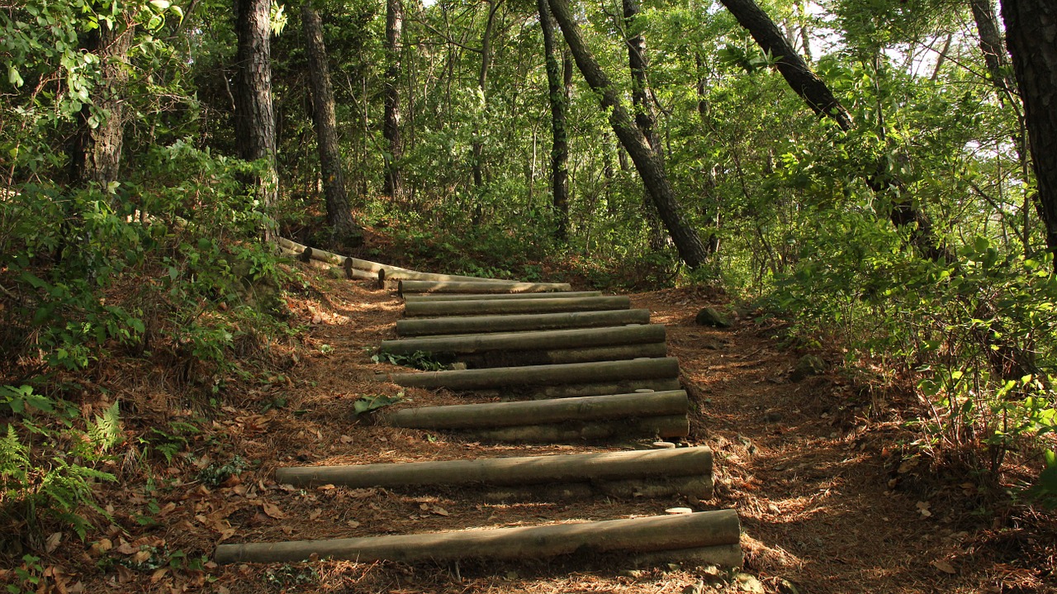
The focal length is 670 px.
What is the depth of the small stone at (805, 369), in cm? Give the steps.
Endpoints: (789, 376), (825, 364)
Actual size ≈ 33.9 cm
Apparent size = √((825 - 789)² + (376 - 364)²) = 38 px
Depth = focal length × actual size / apparent size = 670 × 33.9 / 38 = 597.7 cm
